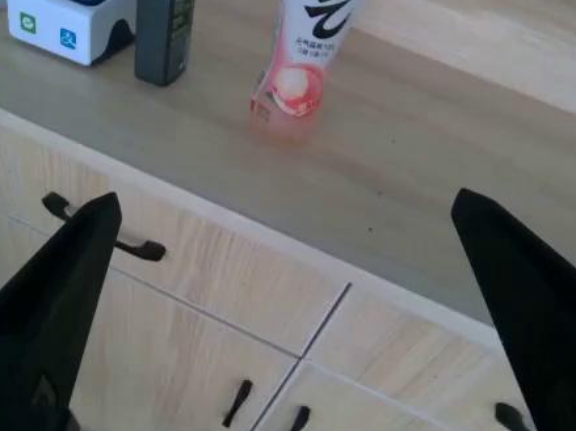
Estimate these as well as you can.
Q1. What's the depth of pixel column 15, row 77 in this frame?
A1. 39.9 centimeters

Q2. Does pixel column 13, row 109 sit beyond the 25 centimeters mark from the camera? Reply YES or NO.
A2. YES

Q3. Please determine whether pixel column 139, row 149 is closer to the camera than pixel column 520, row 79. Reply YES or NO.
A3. YES

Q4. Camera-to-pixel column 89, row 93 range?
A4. 41.8 centimeters

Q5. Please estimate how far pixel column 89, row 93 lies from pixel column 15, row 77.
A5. 6.9 centimeters

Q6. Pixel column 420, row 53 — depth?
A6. 65.0 centimeters

